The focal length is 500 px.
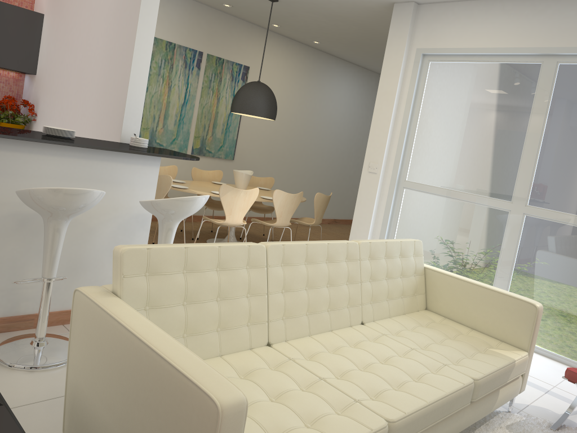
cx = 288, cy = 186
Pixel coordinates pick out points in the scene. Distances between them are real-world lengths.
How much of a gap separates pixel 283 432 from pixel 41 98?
4.75 metres

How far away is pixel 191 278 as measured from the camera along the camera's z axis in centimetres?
218

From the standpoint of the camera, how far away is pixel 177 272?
2.13 m

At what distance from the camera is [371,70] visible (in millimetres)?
10101

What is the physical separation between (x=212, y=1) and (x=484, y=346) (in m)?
5.74

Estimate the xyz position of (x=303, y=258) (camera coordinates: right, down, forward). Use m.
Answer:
(0.08, 0.39, 2.71)

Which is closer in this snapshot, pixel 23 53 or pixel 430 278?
pixel 430 278

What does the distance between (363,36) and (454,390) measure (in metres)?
5.96

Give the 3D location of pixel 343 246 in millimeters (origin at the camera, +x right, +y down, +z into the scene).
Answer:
(326, 351, 2962)

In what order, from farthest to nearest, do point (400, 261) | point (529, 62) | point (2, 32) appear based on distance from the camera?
point (2, 32) > point (529, 62) > point (400, 261)

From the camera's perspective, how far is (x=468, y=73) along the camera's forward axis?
5076 millimetres

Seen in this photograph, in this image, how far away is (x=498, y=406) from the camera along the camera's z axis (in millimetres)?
2852

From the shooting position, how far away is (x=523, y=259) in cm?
459

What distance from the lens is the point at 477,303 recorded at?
3.33 meters

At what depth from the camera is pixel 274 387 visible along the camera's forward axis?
6.79 feet

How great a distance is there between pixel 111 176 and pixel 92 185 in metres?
0.14

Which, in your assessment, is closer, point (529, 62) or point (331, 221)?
point (529, 62)

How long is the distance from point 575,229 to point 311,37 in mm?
5148

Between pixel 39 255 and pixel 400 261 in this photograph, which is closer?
pixel 39 255

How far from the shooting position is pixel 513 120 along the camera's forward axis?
4733 mm

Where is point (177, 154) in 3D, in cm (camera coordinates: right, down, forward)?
(-84, -24, 376)

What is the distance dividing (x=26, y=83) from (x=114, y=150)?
321cm

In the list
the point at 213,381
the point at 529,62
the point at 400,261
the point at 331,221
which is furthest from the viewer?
the point at 331,221
